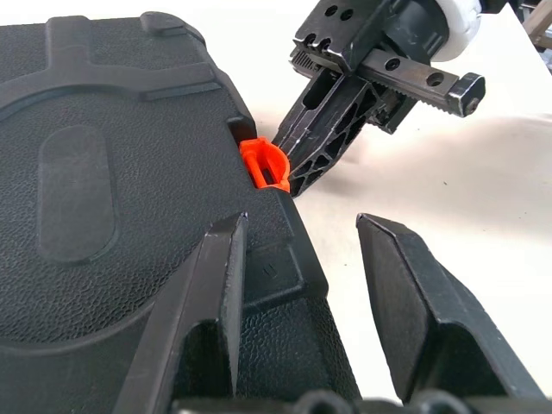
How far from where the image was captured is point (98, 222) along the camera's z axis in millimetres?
102

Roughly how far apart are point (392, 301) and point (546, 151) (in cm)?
19.5

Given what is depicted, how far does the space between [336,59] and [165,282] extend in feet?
0.335

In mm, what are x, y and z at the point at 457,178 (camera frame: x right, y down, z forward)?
(101, -18, 188)

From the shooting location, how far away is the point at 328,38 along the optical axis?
0.132 metres

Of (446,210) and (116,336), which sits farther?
(446,210)

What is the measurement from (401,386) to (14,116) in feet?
0.493

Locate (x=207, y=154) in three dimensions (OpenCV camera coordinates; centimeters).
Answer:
(-2.4, -1.9, 12.0)

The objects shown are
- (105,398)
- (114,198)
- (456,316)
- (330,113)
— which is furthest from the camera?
(330,113)

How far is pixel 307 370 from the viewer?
0.088 metres

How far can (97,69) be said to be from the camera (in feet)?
0.449

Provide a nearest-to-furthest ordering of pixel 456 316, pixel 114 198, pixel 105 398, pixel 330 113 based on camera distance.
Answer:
pixel 456 316 < pixel 105 398 < pixel 114 198 < pixel 330 113

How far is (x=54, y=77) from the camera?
0.131 m

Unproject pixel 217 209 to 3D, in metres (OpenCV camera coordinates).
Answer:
(-0.019, 0.000, 0.112)

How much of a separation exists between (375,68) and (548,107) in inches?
7.11

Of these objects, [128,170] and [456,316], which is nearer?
[456,316]

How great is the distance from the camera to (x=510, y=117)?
0.725 ft

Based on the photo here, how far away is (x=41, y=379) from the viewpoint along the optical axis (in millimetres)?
82

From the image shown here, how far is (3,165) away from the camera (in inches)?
4.32

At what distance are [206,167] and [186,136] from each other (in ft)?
0.055

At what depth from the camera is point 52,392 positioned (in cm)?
8.1

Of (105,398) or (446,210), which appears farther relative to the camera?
(446,210)
